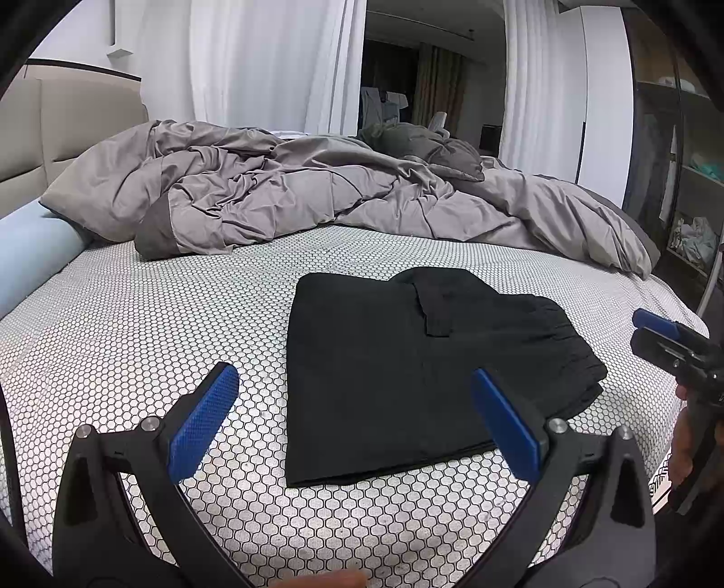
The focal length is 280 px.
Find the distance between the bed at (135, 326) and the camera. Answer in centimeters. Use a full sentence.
From the viewpoint of this photo, the bed at (135, 326) is 28.3 cm away.
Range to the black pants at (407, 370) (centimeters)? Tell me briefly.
The depth of the black pants at (407, 370) is 23.3 cm.
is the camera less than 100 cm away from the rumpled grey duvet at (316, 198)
yep
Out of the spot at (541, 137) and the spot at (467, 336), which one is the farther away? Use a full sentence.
Looking at the spot at (541, 137) and the spot at (467, 336), the one further back is the spot at (541, 137).
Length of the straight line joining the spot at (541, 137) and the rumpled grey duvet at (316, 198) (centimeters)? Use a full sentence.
As the crow flies, the spot at (541, 137) to the rumpled grey duvet at (316, 198) is 220.3 cm.
